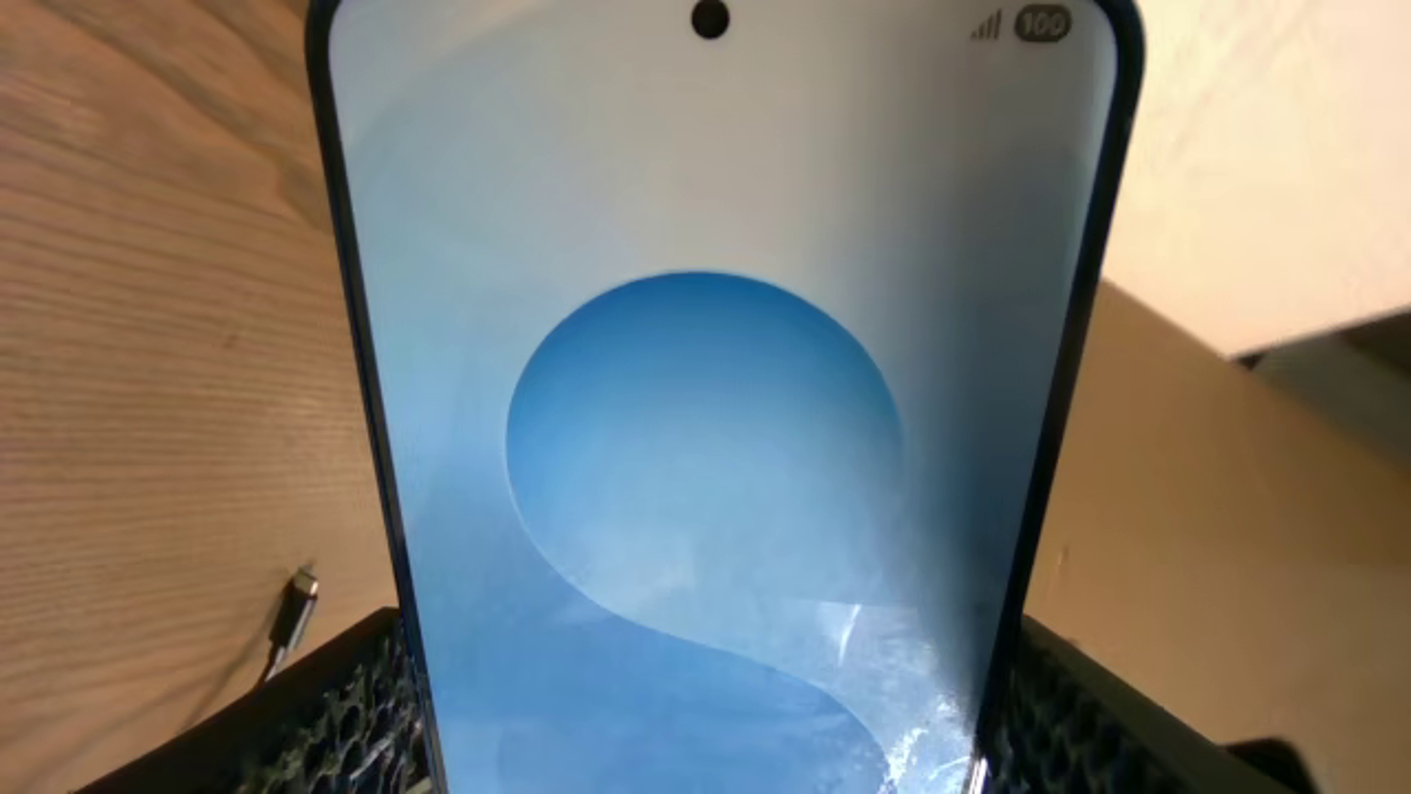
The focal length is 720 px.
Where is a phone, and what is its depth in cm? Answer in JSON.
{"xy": [722, 221], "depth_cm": 7.0}
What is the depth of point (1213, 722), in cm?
79.7
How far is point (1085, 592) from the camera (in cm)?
84.9
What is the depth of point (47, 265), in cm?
13.5
